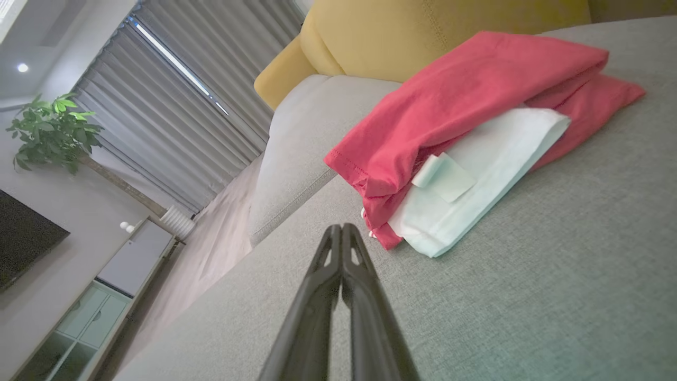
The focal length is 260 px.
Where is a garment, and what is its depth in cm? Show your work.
Pixel: (465, 100)
Opposite edges: (362, 196), (593, 47)
Span in pixels = sqrt((593 - 362)**2 + (196 - 47)**2) = 275 px
Physical span ~ 19.0 cm
Depth = focal length * physical span / span in pixels = 260 * 19.0 / 275 = 18.0 cm
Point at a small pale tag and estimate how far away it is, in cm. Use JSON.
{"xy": [445, 177], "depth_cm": 19.1}
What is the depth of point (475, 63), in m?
0.21
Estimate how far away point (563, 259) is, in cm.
13.4
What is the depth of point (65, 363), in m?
1.52
